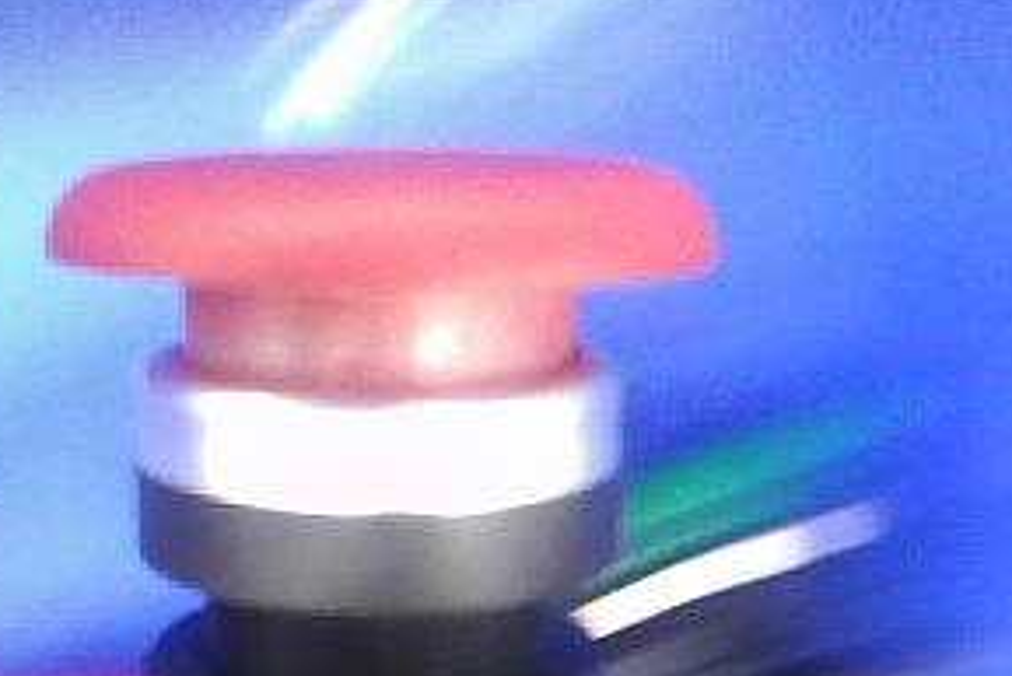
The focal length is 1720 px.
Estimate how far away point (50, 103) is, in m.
0.25
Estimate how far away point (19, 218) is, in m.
0.26
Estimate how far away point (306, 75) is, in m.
0.26
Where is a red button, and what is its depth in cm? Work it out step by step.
Location: (383, 229)
Edge pixels: (381, 152), (381, 394)
Size in the image = 394 − 152 = 242 px
Physical size ≈ 1.4 cm
Depth = focal length × physical size ÷ size in the image = 1720 × 1.4 ÷ 242 = 10.0 cm
